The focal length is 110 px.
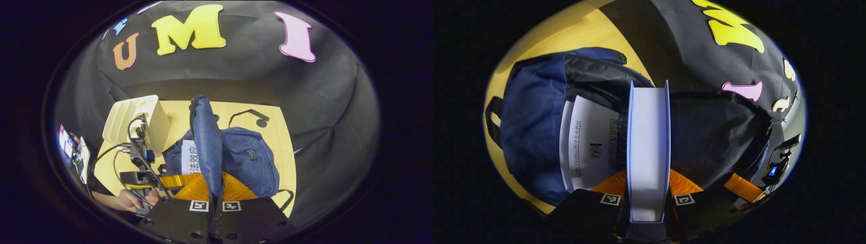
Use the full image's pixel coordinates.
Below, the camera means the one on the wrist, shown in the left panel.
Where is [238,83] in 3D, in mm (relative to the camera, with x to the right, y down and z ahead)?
(116, -260, 466)

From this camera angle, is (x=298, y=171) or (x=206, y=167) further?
(x=298, y=171)

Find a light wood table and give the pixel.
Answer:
(277, 142)

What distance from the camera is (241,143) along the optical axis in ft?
1.330

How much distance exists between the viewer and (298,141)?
66.1 cm

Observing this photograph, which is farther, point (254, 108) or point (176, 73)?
point (254, 108)

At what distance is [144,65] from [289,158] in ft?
3.026

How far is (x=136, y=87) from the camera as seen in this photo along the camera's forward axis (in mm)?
573

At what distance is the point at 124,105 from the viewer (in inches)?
16.72

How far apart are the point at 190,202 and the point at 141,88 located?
0.795 m

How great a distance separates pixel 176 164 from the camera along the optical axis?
1.313 feet

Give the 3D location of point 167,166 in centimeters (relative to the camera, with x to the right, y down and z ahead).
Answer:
(-18.5, 15.2, 39.8)

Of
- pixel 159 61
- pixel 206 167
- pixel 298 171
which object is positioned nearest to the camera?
pixel 206 167

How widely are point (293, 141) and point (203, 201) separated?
86.5 centimetres

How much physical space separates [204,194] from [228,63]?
498mm

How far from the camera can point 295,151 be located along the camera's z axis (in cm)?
79.6

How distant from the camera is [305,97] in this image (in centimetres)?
41.7

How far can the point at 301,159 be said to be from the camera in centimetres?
72.1
